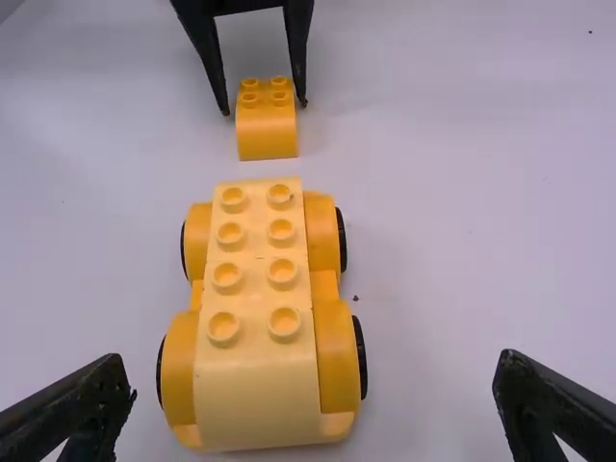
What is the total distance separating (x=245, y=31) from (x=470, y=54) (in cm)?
18.0

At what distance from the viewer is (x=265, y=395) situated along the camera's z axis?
0.320 feet

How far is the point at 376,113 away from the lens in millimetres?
233

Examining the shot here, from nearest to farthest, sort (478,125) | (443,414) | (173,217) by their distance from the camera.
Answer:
(443,414) → (173,217) → (478,125)

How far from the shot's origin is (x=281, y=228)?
12.5 centimetres

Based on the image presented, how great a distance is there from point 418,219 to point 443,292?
39 mm

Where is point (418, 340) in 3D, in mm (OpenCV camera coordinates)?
(40, 39, 140)

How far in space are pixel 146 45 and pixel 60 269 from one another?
0.22m

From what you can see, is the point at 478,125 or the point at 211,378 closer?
the point at 211,378

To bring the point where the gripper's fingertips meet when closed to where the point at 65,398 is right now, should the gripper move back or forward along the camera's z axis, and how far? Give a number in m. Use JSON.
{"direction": "back", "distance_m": 0.023}

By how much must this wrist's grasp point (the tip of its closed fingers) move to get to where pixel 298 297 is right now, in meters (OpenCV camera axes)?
(-0.004, -0.017, 0.015)

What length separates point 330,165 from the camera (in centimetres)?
20.3

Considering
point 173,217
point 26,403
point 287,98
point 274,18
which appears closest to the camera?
point 26,403

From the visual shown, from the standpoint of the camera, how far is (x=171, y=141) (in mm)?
220

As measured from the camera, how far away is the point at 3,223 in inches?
7.13

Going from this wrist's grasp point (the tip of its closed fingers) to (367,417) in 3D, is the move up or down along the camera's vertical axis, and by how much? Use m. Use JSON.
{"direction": "down", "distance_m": 0.025}

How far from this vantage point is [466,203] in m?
0.18

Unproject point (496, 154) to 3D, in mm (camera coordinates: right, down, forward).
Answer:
(103, -44, 206)

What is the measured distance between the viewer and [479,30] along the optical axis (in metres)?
0.31

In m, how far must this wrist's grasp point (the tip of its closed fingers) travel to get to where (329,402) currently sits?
0.01

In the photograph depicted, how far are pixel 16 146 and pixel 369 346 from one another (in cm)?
23.0

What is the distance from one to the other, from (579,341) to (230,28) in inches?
12.87

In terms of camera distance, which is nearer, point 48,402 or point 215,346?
point 48,402

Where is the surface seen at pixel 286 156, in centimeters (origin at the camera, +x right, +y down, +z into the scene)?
(-1.2, -4.3, 20.6)

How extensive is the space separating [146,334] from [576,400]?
13.4 centimetres

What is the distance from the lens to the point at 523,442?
8.2 centimetres

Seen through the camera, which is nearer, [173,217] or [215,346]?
[215,346]
